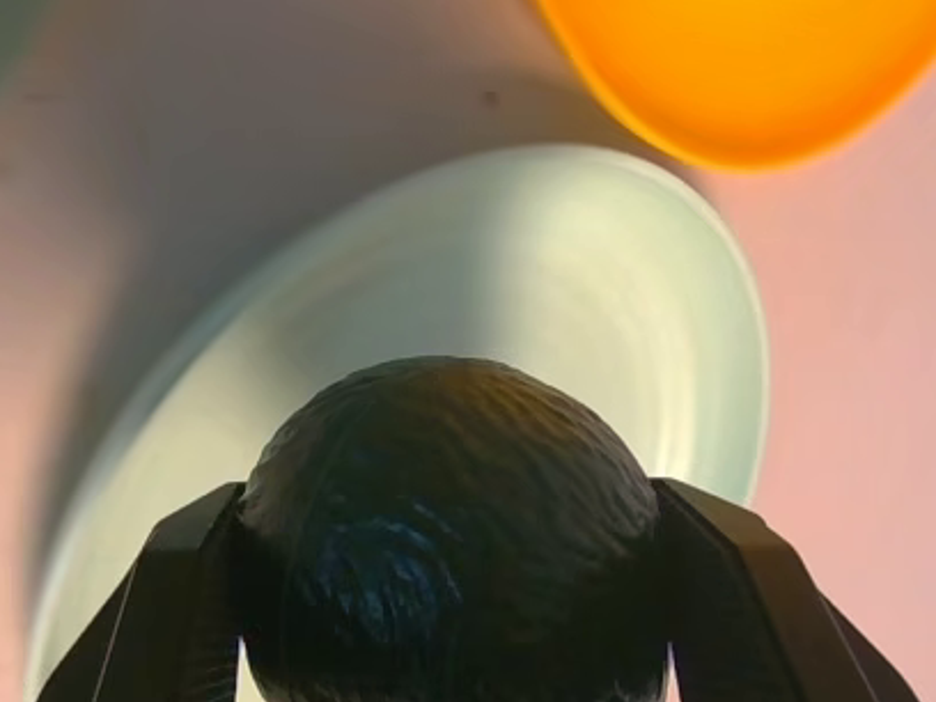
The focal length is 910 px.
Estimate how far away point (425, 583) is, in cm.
9.5
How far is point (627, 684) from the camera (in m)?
0.10
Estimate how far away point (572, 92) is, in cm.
17.2
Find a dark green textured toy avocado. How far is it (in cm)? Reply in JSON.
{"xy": [448, 579], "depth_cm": 9.5}
